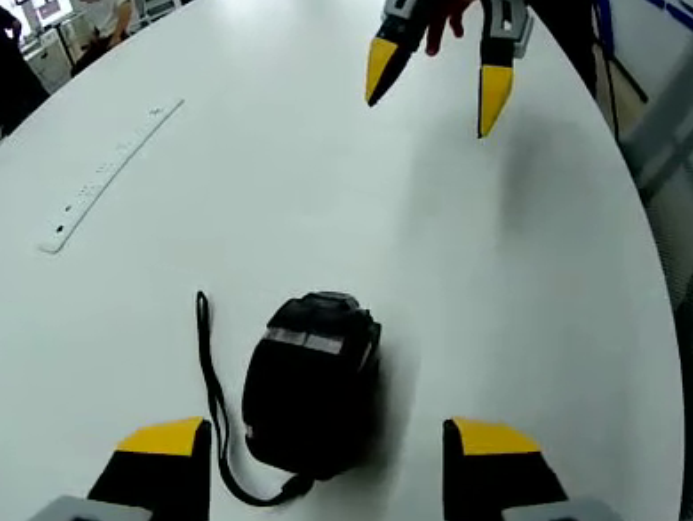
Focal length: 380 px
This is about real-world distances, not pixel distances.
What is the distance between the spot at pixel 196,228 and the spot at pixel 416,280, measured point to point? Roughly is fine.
204 millimeters
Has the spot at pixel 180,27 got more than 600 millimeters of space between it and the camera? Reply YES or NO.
YES
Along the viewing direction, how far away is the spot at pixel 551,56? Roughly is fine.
475 millimeters
